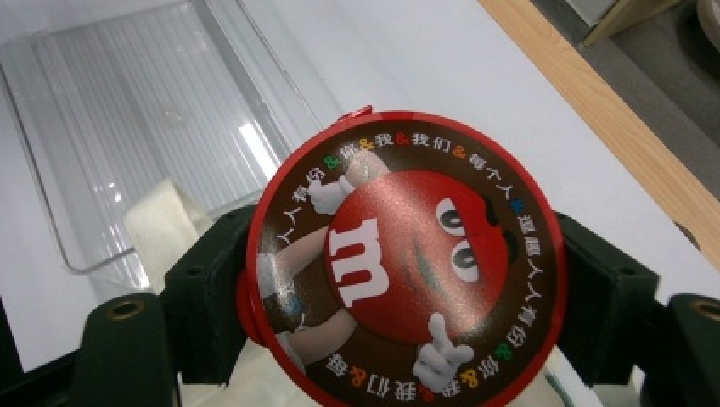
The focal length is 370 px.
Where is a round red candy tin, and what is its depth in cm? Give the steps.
Location: (406, 282)
Edge pixels: (248, 258), (562, 258)
Size in the image = 562 - 248 = 314 px
Real size ≈ 6.7 cm
Depth = focal length × real size / size in the image = 370 × 6.7 / 314 = 7.9 cm
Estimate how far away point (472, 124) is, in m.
0.35
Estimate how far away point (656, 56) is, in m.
1.36
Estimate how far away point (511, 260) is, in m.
0.08
